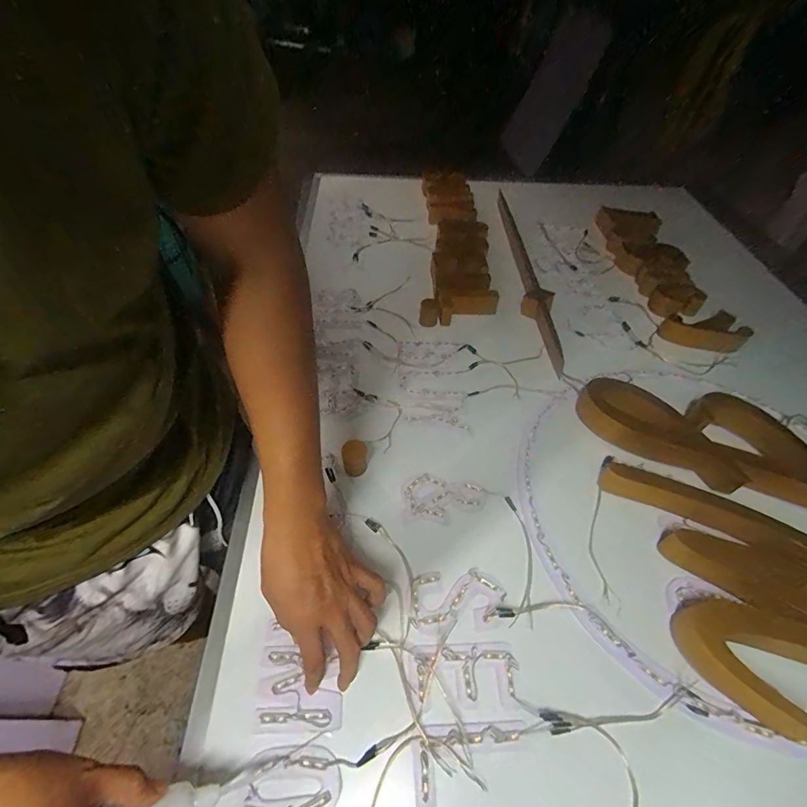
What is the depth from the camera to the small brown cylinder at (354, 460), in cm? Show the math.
Edges: (354, 439), (354, 477)
Real size across the line of sight ≈ 5.2 cm
Apparent size = 477 − 439 = 38 px
Focal length ≈ 410 px
Depth = focal length × real size / apparent size = 410 × 5.2 / 38 = 56.1 cm
